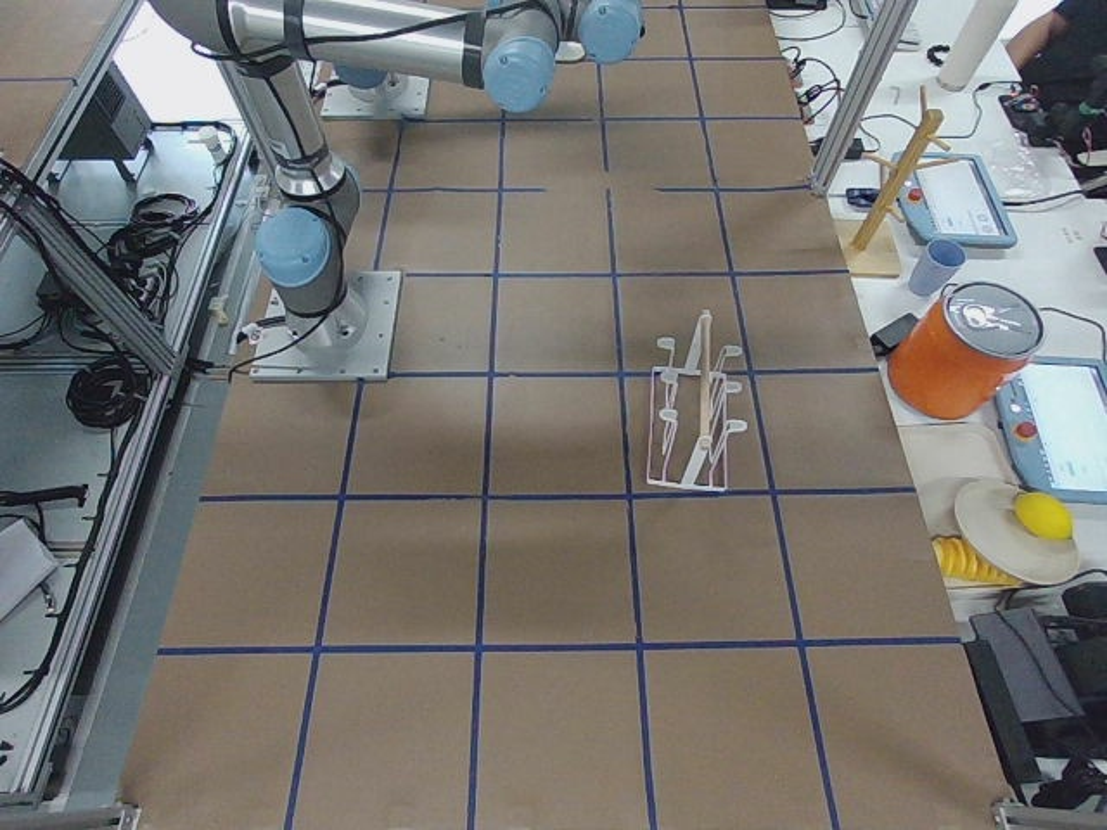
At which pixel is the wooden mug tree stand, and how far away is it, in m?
(874, 249), 1.406 m
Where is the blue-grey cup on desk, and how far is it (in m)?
(941, 260), 1.301 m
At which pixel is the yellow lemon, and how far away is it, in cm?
(1043, 514), 103.9 cm
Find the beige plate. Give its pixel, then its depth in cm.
(988, 516), 108.6 cm
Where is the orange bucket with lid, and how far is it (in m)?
(979, 336), 1.058 m
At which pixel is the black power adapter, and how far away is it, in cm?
(883, 341), 125.6 cm
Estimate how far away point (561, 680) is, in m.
0.921
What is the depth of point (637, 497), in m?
1.057
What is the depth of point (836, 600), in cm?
97.3
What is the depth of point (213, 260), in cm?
221.7
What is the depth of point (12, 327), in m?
2.046
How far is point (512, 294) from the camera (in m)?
1.271
